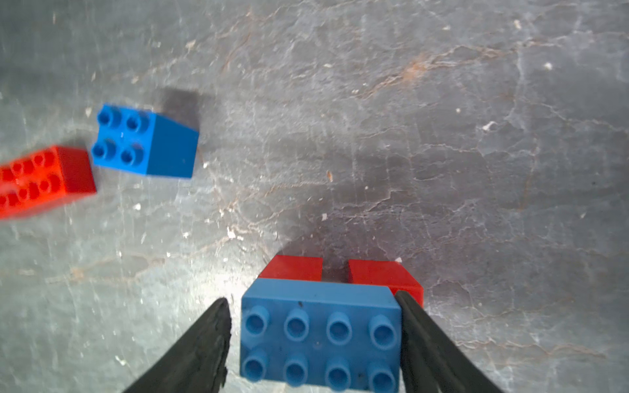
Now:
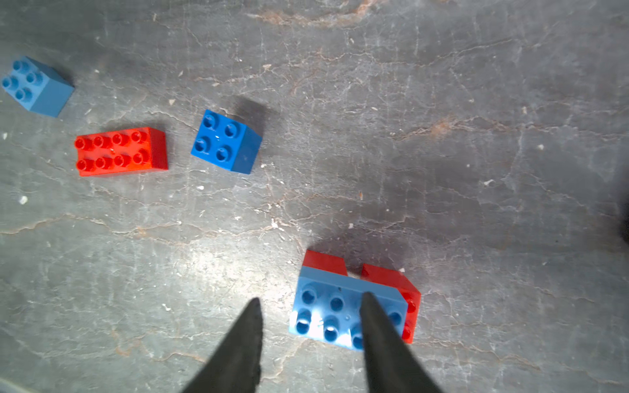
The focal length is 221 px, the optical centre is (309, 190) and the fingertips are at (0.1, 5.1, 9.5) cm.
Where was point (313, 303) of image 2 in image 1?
[263, 331]
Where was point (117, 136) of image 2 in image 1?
[18, 164]
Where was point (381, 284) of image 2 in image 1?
[367, 284]
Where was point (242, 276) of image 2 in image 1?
[203, 305]
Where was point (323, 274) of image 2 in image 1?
[280, 287]
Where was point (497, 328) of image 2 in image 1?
[536, 312]
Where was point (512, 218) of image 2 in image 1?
[529, 165]
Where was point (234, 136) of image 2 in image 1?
[139, 129]
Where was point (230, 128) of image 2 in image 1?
[133, 120]
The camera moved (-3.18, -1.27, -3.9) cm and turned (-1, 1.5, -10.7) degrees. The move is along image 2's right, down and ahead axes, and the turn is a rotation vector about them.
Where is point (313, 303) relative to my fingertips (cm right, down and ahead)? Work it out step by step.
Match in image 1: (263, 331)
Lens distortion: small
Without the rotation = (263, 331) rotated by (1, -1.5, 10.7) degrees = (232, 315)
Disparity in x = 232 - 313 = -81 px
Pixels from centre = 232 - 309 = -77 px
Depth = (focal length × move right - pixels from centre × move ahead) / disparity = (221 × (-3.18) - (-77) × (-3.9)) / (-81) = (-702.78 - 300.3) / (-81) = -1003.08 / (-81) = 12.4 cm
Right of the camera ≈ 0.2 cm
Down from the camera ≈ 5.9 cm
Offset = (right, down, depth) - fingertips = (0.2, 5.9, 12.4) - (0.1, 5.1, 9.5) = (0.1, 0.8, 2.9) cm
If I closed now, would that point be between the fingertips? no
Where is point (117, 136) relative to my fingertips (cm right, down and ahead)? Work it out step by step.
Match in image 1: (18, 164)
Lens distortion: small
Without the rotation = (18, 164) rotated by (1, -1.5, 10.7) degrees = (11, 103)
Disparity in x = 11 - 117 = -106 px
Pixels from centre = 11 - 309 = -298 px
Depth = (focal length × move right - pixels from centre × move ahead) / disparity = (221 × (-3.18) - (-298) × (-3.9)) / (-106) = (-702.78 - 1162.2) / (-106) = -1864.98 / (-106) = 17.6 cm
Right of the camera ≈ -15.4 cm
Down from the camera ≈ -4.1 cm
Offset = (right, down, depth) - fingertips = (-15.4, -4.1, 17.6) - (0.1, 5.1, 9.5) = (-15.5, -9.2, 8.1) cm
If I closed now, would that point be between the fingertips? no
